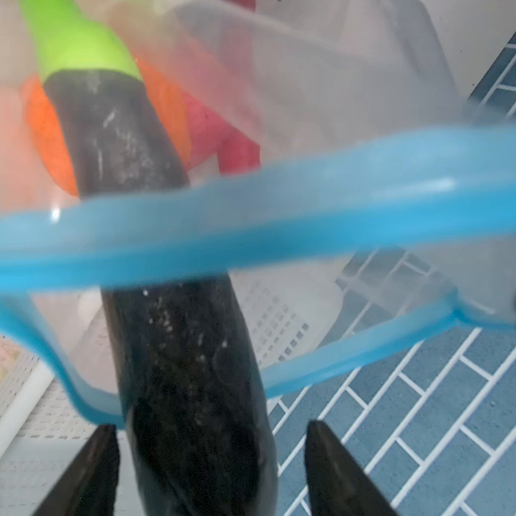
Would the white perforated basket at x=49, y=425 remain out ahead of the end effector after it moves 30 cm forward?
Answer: no
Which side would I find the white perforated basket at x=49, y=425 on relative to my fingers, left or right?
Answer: left
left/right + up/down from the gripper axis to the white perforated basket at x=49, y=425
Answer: 16.4 cm to the left / 25.4 cm down
